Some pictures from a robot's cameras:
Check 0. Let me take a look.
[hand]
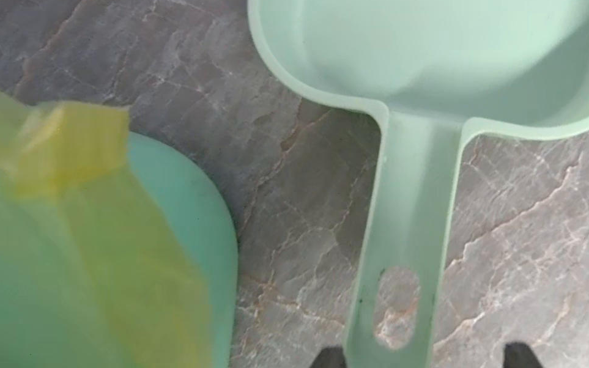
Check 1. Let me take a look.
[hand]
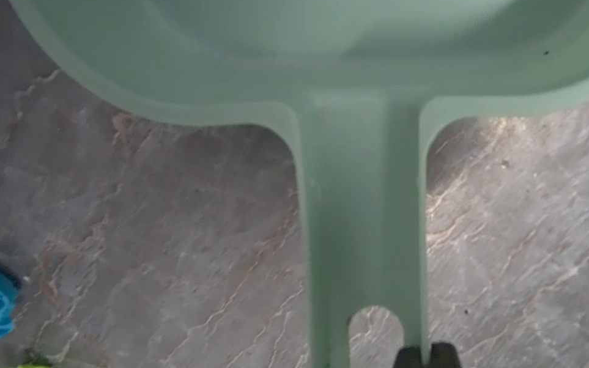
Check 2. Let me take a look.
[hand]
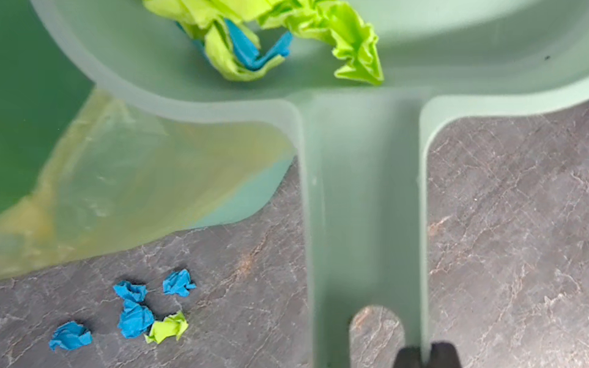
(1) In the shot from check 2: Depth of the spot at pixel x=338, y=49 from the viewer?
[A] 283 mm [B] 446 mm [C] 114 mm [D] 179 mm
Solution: [C]
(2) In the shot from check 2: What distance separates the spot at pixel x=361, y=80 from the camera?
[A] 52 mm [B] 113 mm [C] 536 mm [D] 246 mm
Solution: [B]
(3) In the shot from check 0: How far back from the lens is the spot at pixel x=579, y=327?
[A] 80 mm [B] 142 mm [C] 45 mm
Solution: [B]
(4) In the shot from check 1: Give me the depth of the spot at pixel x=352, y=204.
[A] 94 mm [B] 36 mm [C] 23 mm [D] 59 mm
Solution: [A]
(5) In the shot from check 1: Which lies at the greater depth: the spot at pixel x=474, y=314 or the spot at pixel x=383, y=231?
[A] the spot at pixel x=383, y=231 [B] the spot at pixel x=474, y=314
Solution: [B]
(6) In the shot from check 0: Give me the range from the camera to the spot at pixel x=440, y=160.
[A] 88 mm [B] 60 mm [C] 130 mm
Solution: [C]
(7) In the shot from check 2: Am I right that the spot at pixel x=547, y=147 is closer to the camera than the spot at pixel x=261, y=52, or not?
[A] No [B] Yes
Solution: [A]
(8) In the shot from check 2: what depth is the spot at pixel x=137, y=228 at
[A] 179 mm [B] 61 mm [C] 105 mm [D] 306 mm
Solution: [A]
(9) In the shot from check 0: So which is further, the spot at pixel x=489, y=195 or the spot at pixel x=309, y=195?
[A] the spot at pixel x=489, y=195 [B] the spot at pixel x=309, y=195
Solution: [B]
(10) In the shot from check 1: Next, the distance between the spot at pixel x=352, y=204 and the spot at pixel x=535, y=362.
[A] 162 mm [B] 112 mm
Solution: [B]
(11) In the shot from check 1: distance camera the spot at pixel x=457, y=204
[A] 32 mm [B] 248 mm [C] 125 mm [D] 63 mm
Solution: [C]
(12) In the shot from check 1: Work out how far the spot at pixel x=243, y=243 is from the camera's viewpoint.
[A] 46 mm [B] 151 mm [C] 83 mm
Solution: [B]
